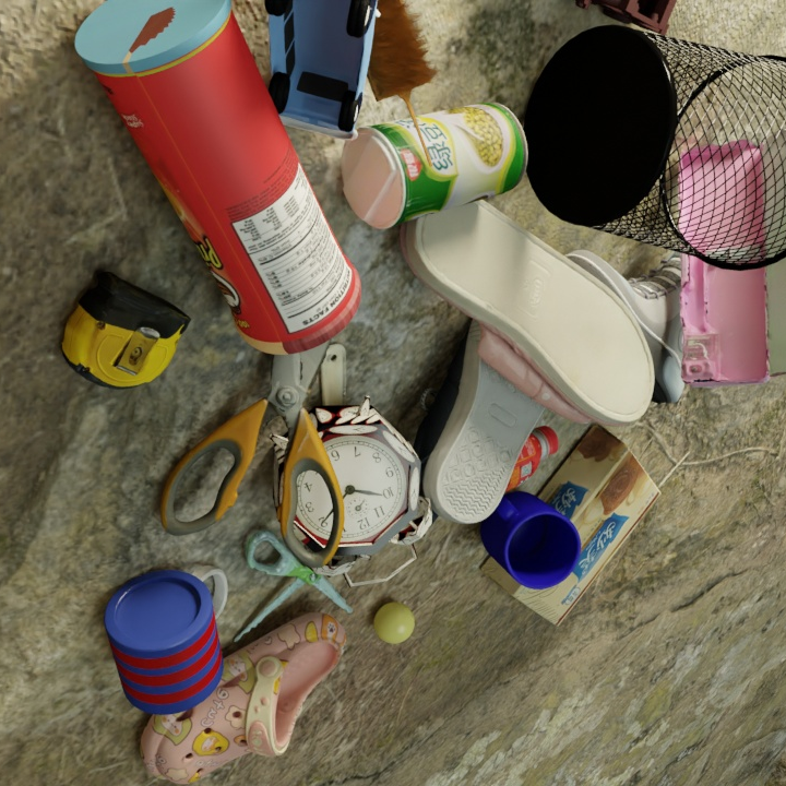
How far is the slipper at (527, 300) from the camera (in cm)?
80.6
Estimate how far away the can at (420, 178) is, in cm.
69.6
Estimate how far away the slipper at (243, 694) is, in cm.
85.1
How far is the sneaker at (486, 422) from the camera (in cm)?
86.1
